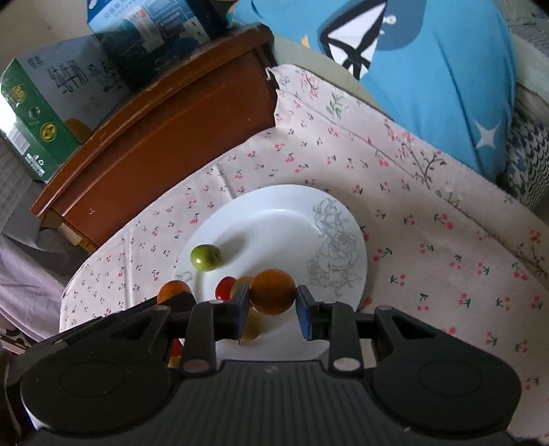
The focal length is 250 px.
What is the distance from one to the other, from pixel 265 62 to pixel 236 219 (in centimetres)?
23.7

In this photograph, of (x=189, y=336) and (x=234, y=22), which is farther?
(x=234, y=22)

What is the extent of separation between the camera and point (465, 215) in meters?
0.15

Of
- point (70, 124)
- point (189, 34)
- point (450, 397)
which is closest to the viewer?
point (450, 397)

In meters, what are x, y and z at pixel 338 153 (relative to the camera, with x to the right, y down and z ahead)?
(0.079, -0.090, 0.283)

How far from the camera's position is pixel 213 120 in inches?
13.95

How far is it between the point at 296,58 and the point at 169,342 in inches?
12.20

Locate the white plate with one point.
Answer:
(274, 213)

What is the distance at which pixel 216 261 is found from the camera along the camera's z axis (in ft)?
0.84

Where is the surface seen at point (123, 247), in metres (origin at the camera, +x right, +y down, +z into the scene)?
(-0.249, 0.030, 0.379)

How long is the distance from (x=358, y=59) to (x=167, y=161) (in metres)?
0.32

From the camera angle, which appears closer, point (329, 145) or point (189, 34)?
point (329, 145)

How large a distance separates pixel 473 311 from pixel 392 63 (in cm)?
18.5

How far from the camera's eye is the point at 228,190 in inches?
13.51

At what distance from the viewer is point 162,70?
0.39 meters

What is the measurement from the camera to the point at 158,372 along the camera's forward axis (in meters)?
0.05

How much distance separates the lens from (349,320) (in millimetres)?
80

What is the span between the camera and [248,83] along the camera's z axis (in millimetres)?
332
